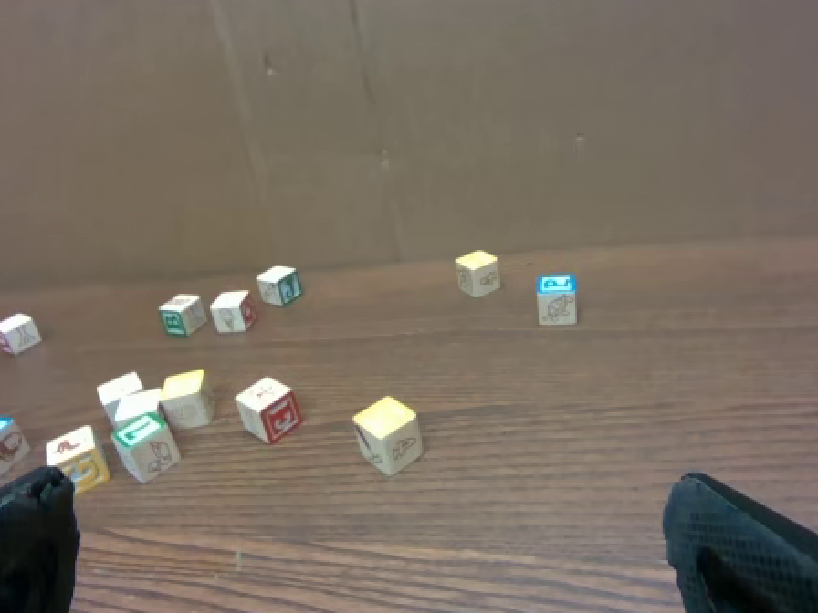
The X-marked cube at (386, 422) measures 4 centimeters across.
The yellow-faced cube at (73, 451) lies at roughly 39 centimeters from the camera.
